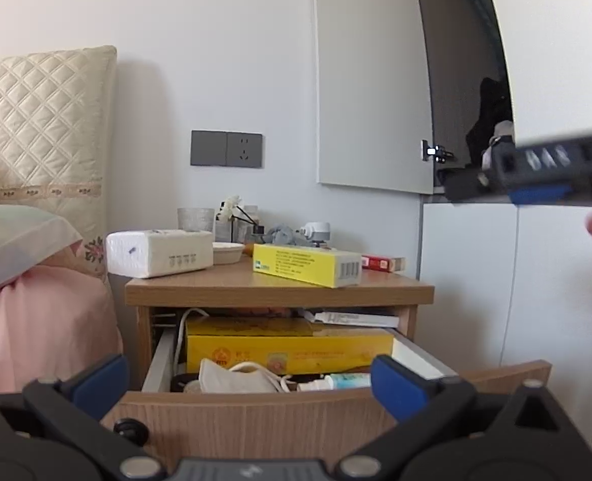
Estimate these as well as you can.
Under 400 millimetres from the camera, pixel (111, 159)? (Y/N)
N.
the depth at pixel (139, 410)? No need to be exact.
Around 20 centimetres.
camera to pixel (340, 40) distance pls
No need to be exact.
The camera is 93 centimetres from pixel (340, 40).
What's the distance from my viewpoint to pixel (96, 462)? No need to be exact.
Around 5 centimetres.
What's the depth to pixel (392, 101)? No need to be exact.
About 99 centimetres from the camera.
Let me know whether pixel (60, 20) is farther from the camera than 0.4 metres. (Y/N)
Y.
